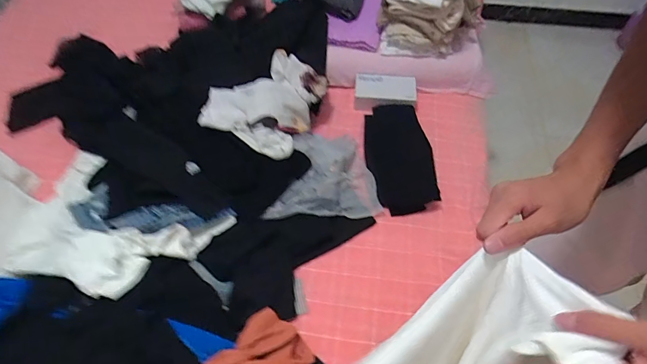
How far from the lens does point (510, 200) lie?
39.4 cm

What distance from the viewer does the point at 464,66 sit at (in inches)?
48.37

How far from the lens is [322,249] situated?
3.133 feet

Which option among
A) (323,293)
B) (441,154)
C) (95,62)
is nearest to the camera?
(323,293)

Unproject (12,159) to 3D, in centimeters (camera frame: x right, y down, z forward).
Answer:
(-95.3, -6.7, 114.7)

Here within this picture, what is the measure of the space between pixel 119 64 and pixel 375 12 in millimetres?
890

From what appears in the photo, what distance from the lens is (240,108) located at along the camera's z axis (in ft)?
3.30

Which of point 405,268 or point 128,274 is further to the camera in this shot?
point 405,268

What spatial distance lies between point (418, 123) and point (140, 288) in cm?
86.4

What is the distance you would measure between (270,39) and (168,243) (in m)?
0.73

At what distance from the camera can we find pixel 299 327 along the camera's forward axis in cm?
85.6

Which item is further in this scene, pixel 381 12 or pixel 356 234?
pixel 381 12

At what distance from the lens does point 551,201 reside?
387mm

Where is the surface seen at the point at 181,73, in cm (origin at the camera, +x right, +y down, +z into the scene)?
(-47.5, -36.4, 125.8)

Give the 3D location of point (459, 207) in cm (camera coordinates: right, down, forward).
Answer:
(36.3, 6.8, 100.1)

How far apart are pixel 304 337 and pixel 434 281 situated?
337 millimetres

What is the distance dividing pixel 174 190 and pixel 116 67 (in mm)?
606

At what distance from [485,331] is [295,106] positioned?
77.5 centimetres

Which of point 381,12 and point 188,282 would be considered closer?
point 188,282

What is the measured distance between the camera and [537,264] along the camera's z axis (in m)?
0.37

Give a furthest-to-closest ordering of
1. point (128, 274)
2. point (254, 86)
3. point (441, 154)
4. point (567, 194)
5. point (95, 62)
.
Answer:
point (95, 62), point (441, 154), point (254, 86), point (128, 274), point (567, 194)

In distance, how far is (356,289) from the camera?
3.000ft

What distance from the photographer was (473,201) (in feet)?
3.30
